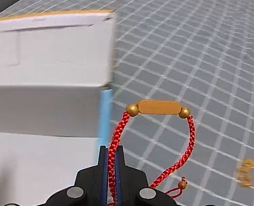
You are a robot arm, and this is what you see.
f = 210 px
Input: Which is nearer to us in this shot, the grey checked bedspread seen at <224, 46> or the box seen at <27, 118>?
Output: the box
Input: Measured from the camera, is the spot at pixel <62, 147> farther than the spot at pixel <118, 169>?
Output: yes
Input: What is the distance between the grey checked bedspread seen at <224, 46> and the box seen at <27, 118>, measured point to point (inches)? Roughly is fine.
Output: 20 inches
